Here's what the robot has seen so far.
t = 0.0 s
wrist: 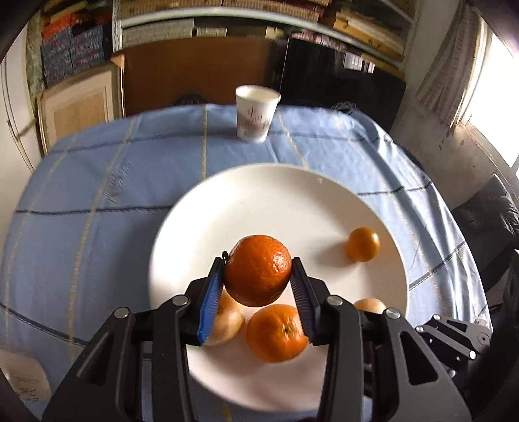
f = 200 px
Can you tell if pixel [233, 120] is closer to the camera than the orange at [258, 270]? nope
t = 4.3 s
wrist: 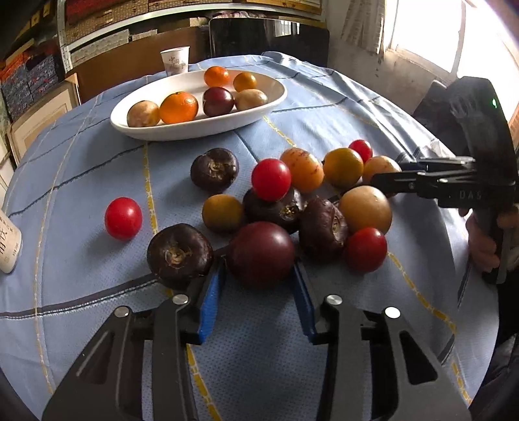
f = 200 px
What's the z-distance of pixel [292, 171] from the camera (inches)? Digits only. 5.8
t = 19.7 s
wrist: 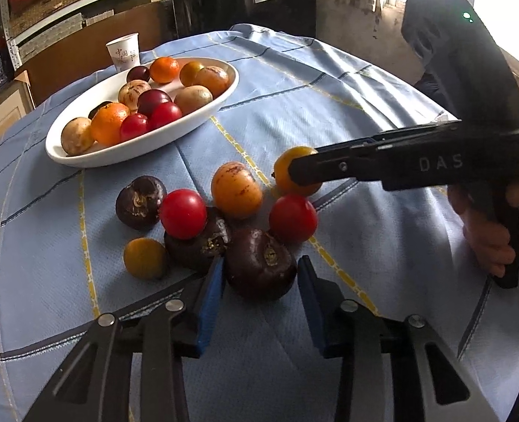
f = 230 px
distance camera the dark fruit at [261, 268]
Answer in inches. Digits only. 4.4
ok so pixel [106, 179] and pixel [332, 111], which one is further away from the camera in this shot pixel [332, 111]
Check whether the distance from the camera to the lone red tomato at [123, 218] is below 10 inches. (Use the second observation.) yep
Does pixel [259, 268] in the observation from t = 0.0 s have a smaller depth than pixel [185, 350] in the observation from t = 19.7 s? nope
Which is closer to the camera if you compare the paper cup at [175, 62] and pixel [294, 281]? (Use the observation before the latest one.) pixel [294, 281]
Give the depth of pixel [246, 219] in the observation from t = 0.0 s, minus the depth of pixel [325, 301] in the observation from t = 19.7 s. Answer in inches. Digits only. 5.5
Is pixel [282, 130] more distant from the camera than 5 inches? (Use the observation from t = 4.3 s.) yep
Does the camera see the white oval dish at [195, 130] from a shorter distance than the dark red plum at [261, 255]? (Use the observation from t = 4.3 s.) nope
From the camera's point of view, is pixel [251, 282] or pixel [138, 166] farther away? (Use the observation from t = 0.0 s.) pixel [138, 166]
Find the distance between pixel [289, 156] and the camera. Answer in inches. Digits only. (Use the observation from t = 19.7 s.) 6.1
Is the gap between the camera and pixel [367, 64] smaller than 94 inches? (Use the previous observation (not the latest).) yep
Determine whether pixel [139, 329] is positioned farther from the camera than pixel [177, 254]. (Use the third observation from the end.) nope
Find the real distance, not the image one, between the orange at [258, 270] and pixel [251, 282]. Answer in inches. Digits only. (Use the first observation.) 0.3
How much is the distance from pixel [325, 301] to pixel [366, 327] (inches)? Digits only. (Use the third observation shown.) 0.8
